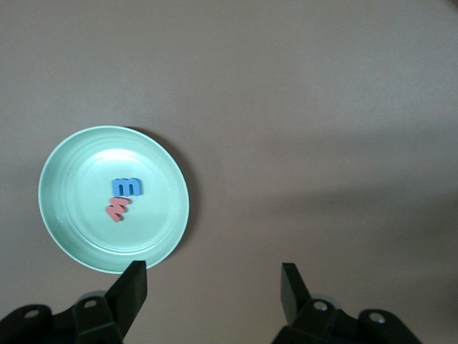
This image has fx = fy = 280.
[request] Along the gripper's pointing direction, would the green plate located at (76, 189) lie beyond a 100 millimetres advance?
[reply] Yes.
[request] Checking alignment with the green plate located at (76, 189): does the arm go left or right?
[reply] Left.
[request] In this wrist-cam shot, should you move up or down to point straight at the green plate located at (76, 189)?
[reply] Up.
